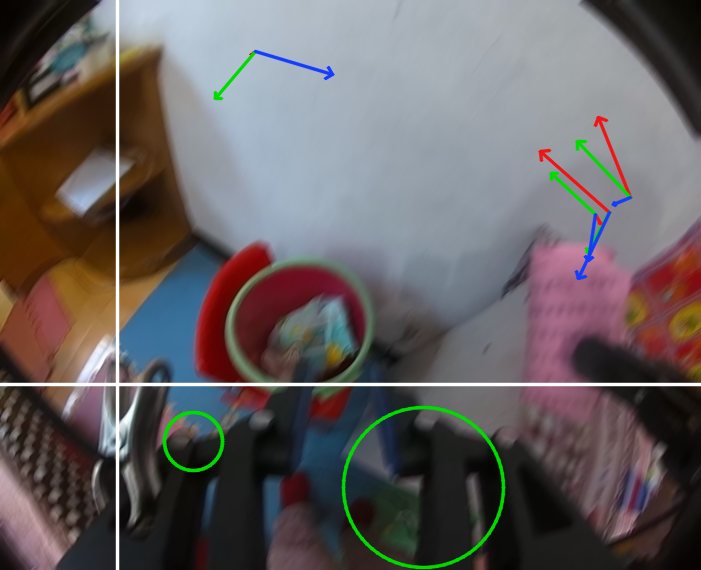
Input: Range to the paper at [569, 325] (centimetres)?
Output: 8.7 cm
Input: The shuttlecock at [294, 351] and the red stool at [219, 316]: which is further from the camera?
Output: the shuttlecock
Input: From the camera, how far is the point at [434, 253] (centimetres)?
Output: 46.6 cm
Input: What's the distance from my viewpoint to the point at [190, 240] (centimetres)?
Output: 92.3 cm
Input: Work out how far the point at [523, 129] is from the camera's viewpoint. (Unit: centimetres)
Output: 21.8 cm
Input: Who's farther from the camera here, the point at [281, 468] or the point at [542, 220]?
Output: the point at [542, 220]
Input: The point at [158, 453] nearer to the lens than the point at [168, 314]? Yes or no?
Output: yes
